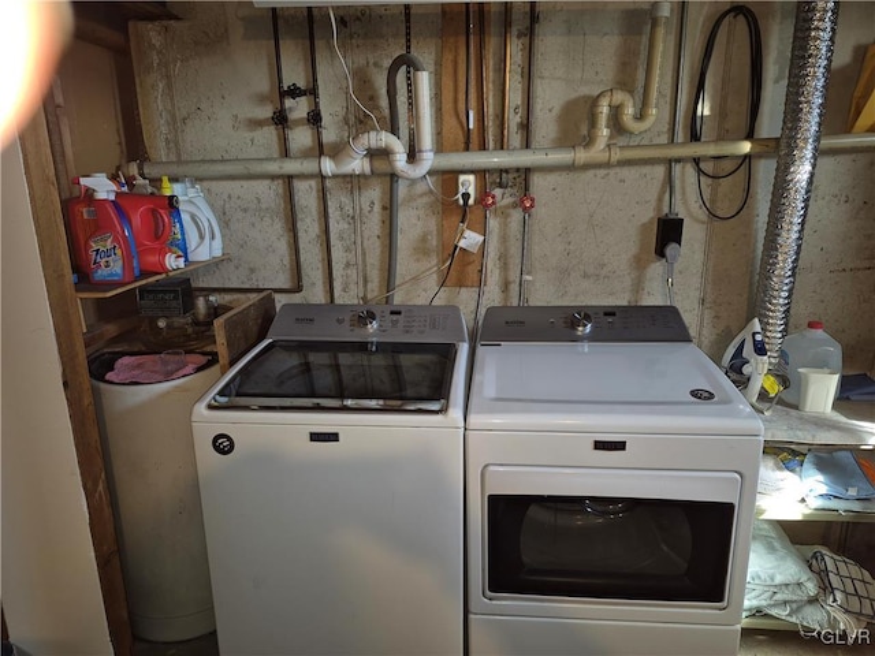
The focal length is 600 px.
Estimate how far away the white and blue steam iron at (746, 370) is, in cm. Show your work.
Edge pixels: (754, 317), (757, 406)
Real size across the view ≈ 25.9 cm
Size in pixels = sqrt((757 - 754)^2 + (406 - 317)^2) = 89 px
Distance from the camera = focal length * real size / size in pixels = 600 * 25.9 / 89 = 174.6 cm
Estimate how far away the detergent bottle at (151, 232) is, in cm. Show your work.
Edge pixels: (144, 193), (163, 273)
Real size across the view ≈ 23.9 cm
Size in pixels = sqrt((163 - 144)^2 + (273 - 193)^2) = 82 px
Distance from the camera = focal length * real size / size in pixels = 600 * 23.9 / 82 = 174.9 cm
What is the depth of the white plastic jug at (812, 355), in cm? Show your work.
Edge pixels: (797, 330), (797, 406)
Real size across the view ≈ 24.2 cm
Size in pixels = 406 - 330 = 76 px
Distance from the camera = focal length * real size / size in pixels = 600 * 24.2 / 76 = 191.1 cm
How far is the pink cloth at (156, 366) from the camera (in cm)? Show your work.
Edge pixels: (107, 372), (203, 366)
Real size across the view ≈ 28.3 cm
Size in pixels = sqrt((203 - 107)^2 + (372 - 366)^2) = 96 px
Distance from the camera = focal length * real size / size in pixels = 600 * 28.3 / 96 = 176.9 cm
